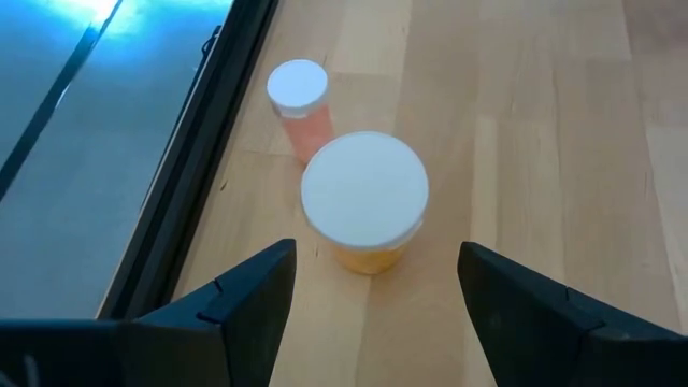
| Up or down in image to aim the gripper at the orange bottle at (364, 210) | up |
